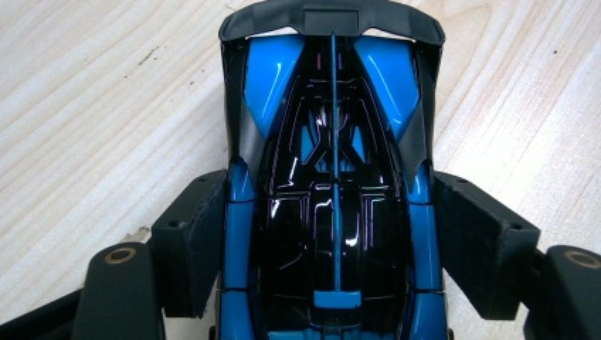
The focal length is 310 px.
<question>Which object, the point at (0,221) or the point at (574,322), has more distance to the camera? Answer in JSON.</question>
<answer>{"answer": "point at (0,221)"}</answer>
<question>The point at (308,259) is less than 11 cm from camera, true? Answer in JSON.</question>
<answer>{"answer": true}</answer>
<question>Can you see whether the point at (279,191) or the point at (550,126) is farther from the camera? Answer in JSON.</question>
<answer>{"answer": "point at (550,126)"}</answer>
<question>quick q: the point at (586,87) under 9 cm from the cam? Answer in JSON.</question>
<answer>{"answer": false}</answer>
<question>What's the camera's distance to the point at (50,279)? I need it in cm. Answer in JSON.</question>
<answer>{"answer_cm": 11.5}</answer>
